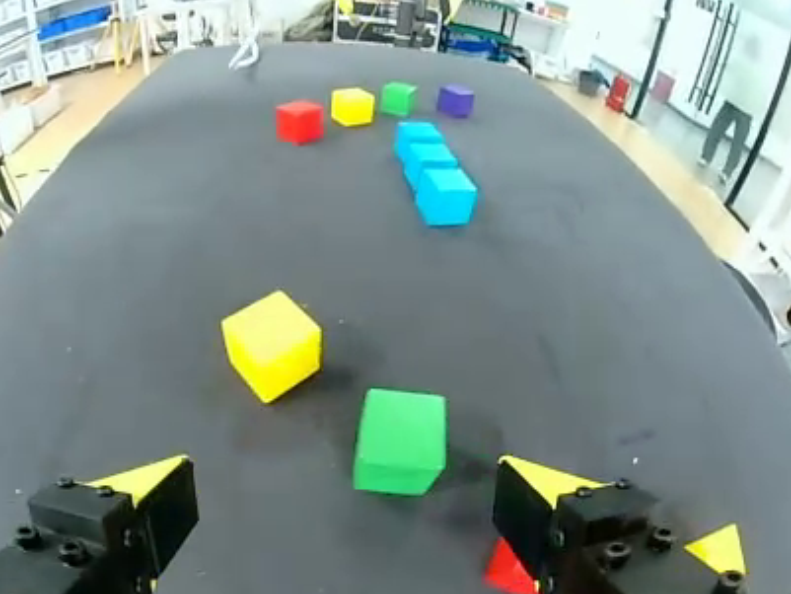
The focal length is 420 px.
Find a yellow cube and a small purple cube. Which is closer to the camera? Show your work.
Yellow cube: at (271, 336), depth ~ 16.4 cm
Small purple cube: at (454, 95), depth ~ 41.7 cm
Compare the depths: 16.4 < 41.7
Answer: yellow cube
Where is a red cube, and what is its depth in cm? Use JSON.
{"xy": [300, 125], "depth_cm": 33.5}
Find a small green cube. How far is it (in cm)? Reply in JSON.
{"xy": [397, 95], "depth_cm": 40.1}
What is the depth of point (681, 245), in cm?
31.9
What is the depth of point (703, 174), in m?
2.76
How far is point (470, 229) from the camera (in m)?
0.28
